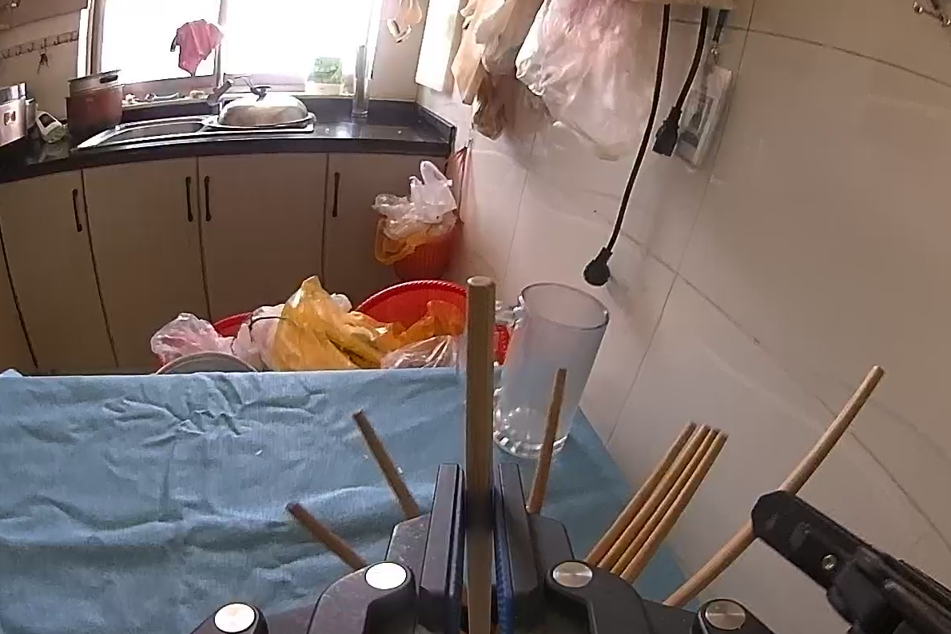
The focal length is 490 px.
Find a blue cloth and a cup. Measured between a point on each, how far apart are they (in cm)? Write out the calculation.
Blue cloth: at (93, 516), depth ≈ 29.4 cm
Cup: at (555, 321), depth ≈ 43.8 cm
Offset across the image ≈ 41.8 cm
Depth offset = 43.8 - 29.4 = 14.4 cm
Total distance = √(offset across the image² + depth offset²) = √(41.8² + 14.4²) = 44.2 cm
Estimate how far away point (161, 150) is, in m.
1.035
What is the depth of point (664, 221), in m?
0.550
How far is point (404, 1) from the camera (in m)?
1.364
